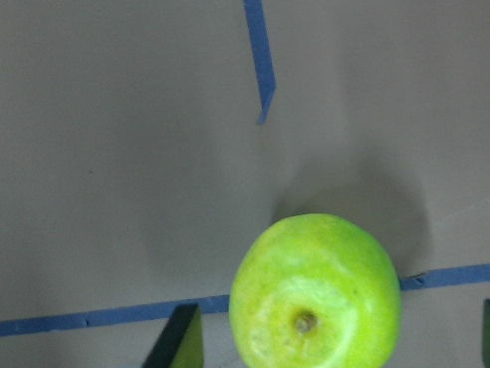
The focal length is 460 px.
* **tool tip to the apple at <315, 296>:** 4 centimeters
